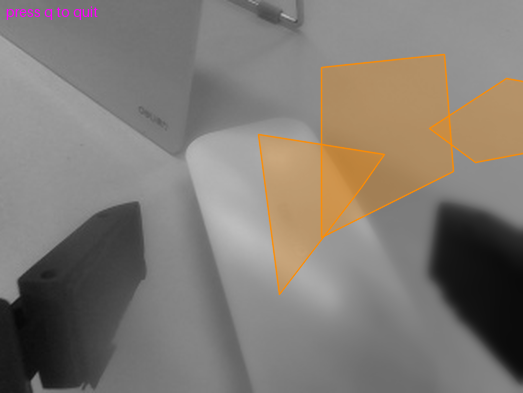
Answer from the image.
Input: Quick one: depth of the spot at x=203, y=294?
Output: 14.9 cm
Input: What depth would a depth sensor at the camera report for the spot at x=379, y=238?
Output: 16.6 cm
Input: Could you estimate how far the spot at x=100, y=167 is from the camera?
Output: 18.3 cm
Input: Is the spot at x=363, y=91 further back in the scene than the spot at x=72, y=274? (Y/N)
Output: Y
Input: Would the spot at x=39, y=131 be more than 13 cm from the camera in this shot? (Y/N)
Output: Y
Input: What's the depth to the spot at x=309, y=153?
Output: 17.5 cm
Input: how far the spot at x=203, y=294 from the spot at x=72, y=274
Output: 8.9 cm
